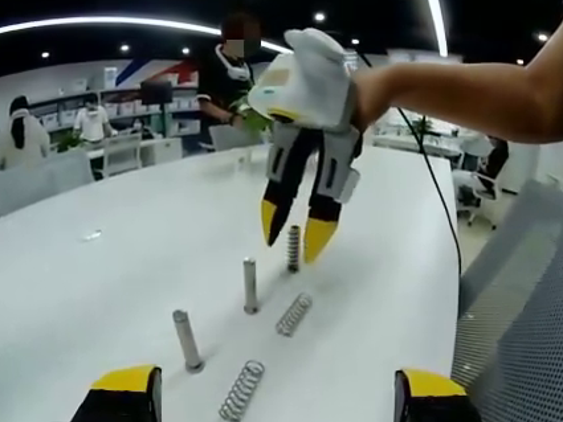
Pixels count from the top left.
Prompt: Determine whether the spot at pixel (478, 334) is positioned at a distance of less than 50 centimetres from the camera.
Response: Yes.

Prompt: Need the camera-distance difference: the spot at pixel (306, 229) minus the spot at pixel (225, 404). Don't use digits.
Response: Nine centimetres.

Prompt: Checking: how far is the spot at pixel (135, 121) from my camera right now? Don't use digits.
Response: Four hundred twelve centimetres.

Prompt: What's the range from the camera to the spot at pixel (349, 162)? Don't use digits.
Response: Twenty-four centimetres.

